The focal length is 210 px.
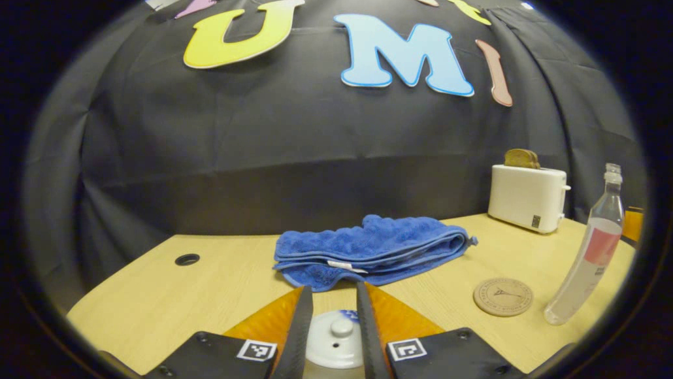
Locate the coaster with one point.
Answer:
[503, 296]

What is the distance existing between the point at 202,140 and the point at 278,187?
0.228 metres

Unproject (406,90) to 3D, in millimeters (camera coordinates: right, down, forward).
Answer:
(173, -280, 446)

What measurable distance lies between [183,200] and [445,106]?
73.3cm

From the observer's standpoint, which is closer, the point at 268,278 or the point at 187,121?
the point at 268,278

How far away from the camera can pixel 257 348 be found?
5.6cm

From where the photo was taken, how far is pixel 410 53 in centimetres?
42.4

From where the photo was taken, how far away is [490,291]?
7.56 inches

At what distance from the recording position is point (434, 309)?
194 millimetres

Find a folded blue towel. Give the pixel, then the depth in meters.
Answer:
(372, 248), 0.325 meters

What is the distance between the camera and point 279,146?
44.0 cm

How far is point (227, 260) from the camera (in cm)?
34.7

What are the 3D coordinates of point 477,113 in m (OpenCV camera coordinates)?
(0.393, -0.246, 0.452)

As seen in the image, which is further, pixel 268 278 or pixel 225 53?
pixel 225 53

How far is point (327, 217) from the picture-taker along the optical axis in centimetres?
48.5

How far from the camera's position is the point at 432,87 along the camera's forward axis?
43.9 cm

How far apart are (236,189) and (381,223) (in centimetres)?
33.1

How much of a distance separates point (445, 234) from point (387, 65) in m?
0.465

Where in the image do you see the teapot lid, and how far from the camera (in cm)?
(336, 343), 8.2 cm
